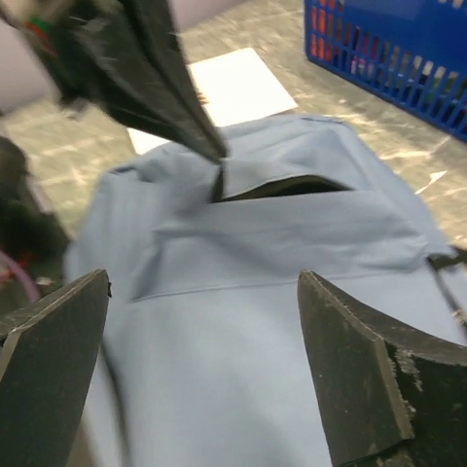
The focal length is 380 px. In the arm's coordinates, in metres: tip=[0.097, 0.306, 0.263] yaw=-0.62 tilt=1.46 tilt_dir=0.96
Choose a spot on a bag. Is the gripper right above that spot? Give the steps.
Bag: pixel (201, 383)
Going straight down, the gripper lands at: (230, 369)
Error right in the image ≈ -0.019 m
Error up in the image ≈ -0.010 m
Image right, in the arm's axes = (cos(yaw), sin(yaw)) = (cos(-0.62), sin(-0.62)) = (0.814, -0.581)
Image up, in the arm's axes = (-sin(yaw), cos(yaw)) = (0.581, 0.814)
Move = error right × image right + error up × image up = -0.019 × (0.814, -0.581) + (-0.010) × (0.581, 0.814) = (-0.021, 0.003) m
New position = tip + move = (0.097, 0.306) + (-0.021, 0.003) = (0.076, 0.309) m
Length of the move = √((-0.021)² + 0.003²) = 0.021 m
Lined up (within 0.02 m)? 0.021 ≥ 0.02, so no
